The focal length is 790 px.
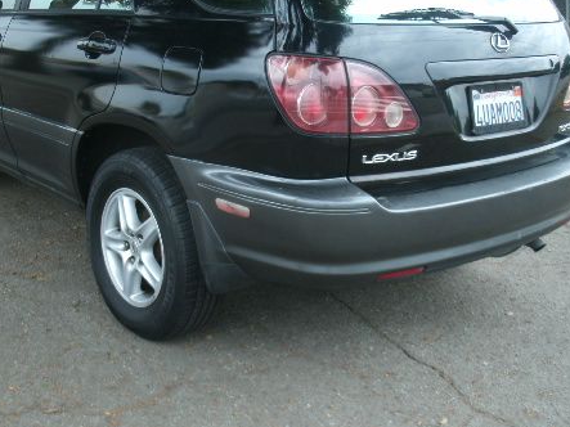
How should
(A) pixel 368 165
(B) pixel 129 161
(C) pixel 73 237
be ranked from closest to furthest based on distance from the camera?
(A) pixel 368 165 → (B) pixel 129 161 → (C) pixel 73 237

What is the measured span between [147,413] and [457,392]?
1.20 metres

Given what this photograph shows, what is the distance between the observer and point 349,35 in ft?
9.03

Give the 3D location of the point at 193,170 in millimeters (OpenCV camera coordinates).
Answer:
(-344, -162, 2971)

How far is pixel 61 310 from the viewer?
3.70 m

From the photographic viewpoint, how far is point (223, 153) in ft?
9.43

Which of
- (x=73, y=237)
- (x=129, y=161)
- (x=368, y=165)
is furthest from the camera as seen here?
(x=73, y=237)

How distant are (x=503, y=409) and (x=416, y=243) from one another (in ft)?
2.44

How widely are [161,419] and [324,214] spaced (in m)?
0.97

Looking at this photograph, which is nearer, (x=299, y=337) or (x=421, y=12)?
(x=421, y=12)

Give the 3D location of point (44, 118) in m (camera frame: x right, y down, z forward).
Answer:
(-1.17, -0.46, 3.81)

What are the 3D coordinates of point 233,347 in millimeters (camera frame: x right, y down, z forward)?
(-222, 577, 3430)

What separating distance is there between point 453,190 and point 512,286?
4.52 feet

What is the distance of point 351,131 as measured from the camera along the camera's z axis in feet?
8.88

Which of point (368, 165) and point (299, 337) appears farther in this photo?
point (299, 337)

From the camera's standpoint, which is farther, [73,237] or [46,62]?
[73,237]

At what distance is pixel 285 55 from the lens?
2.73m

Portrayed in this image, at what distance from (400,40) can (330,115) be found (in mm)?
400

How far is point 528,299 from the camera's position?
4.01 metres

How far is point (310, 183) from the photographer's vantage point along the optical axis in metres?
2.74

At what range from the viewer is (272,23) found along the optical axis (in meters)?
2.79

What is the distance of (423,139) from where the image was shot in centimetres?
285

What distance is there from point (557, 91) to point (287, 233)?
4.66 ft
